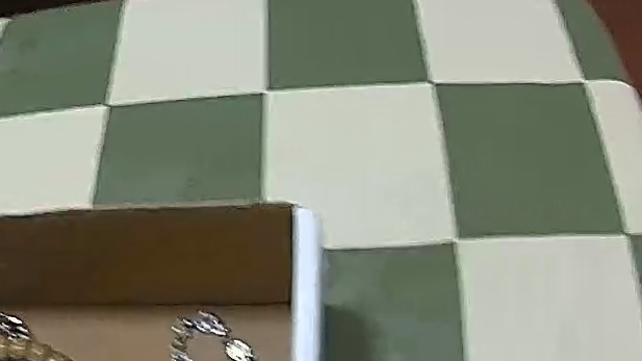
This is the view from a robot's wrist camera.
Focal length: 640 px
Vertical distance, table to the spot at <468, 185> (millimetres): 0
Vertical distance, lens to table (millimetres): 227
